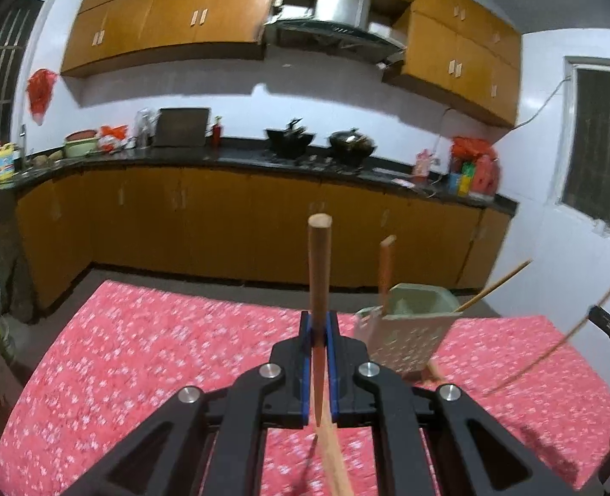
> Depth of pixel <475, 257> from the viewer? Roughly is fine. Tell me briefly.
Close to 5 ft.
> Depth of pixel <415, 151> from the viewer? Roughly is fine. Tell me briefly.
Close to 6 ft.
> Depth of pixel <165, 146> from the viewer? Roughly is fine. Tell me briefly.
Close to 5 ft.
